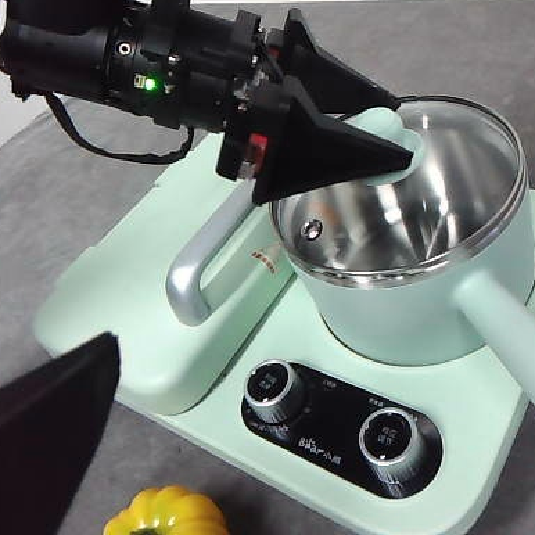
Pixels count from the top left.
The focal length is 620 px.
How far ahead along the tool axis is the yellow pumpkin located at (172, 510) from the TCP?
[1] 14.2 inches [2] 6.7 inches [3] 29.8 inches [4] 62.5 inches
2
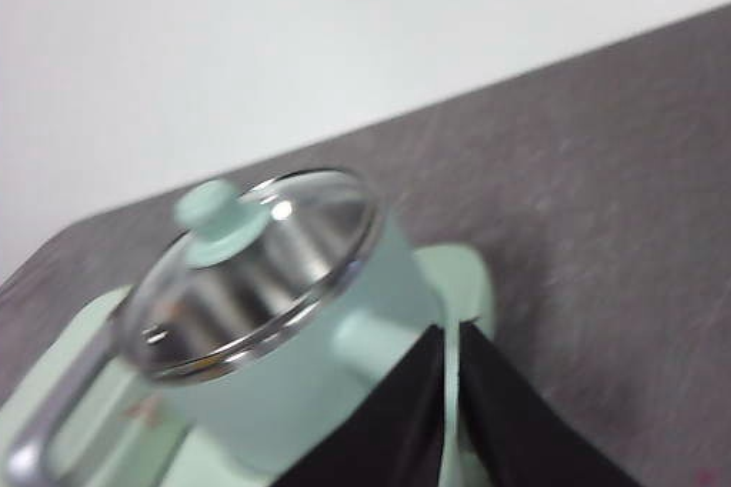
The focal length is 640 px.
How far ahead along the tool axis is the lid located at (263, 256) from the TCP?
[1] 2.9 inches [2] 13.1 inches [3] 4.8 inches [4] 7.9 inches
4
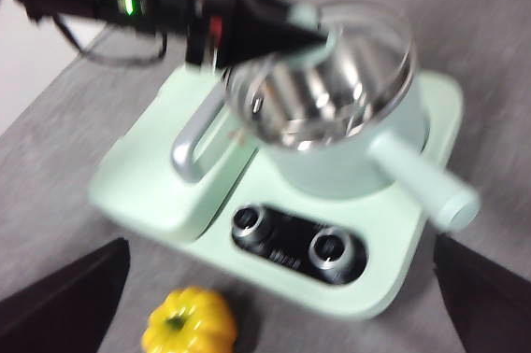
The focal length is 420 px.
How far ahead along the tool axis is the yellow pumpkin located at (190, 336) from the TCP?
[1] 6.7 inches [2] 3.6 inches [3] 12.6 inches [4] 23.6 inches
1
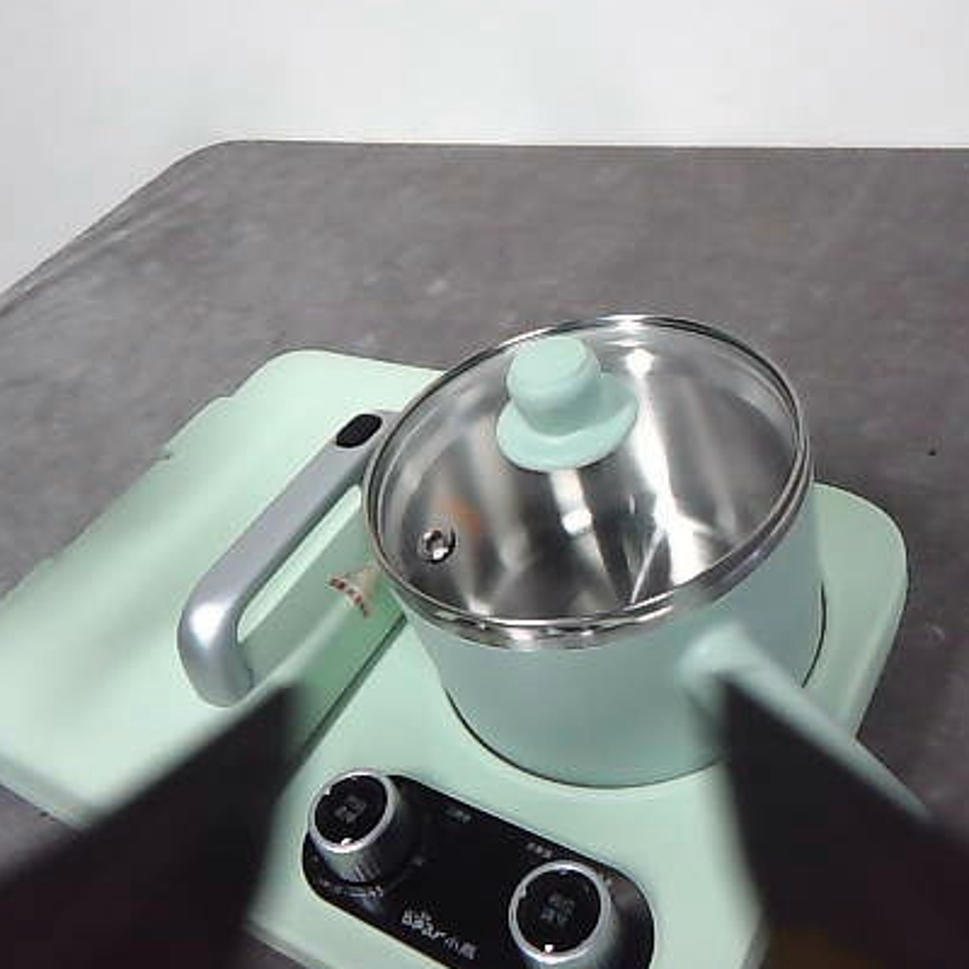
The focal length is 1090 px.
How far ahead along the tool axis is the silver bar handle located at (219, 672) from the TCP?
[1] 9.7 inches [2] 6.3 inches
1
